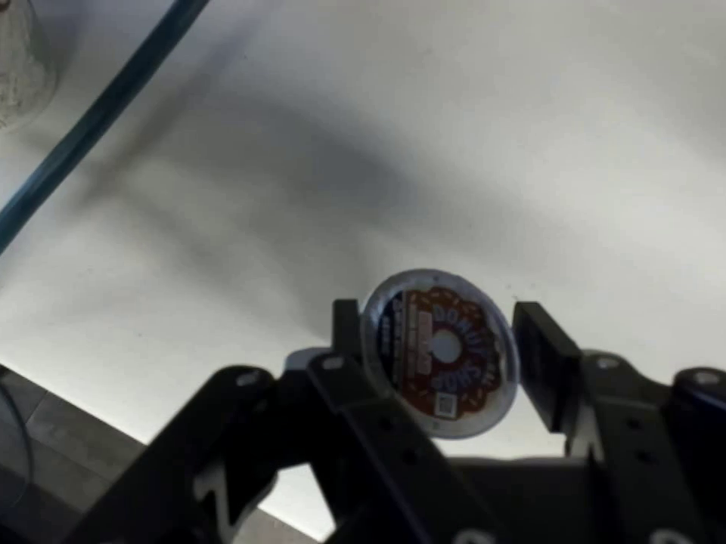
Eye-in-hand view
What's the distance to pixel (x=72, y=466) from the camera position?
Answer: Roughly 930 mm.
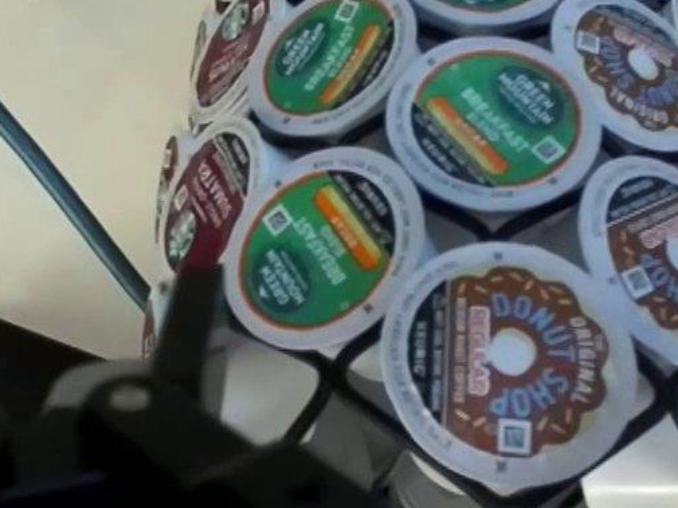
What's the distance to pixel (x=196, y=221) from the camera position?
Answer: Roughly 269 mm.
